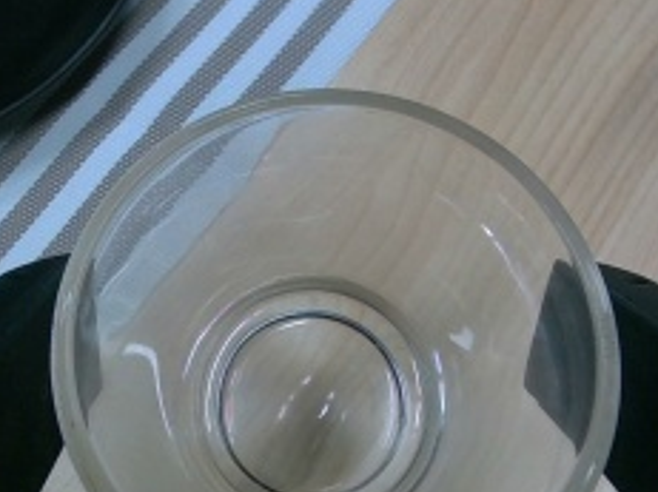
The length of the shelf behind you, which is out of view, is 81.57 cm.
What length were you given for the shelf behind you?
81.57 cm
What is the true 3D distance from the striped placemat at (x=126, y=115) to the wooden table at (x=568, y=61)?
17.4 cm or so.
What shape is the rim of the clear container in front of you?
Round
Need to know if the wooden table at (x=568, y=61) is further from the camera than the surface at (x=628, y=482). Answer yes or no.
Yes.
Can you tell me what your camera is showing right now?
I see a clear, round glass container from above, between two dark gripper fingers, over a light wood-grain surface, with part of a striped mat and a dark object at the upper left.
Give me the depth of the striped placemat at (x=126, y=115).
24.2 cm or so.
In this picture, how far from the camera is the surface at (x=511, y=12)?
That's 26.2 cm.
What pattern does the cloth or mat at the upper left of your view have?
Diagonal stripes
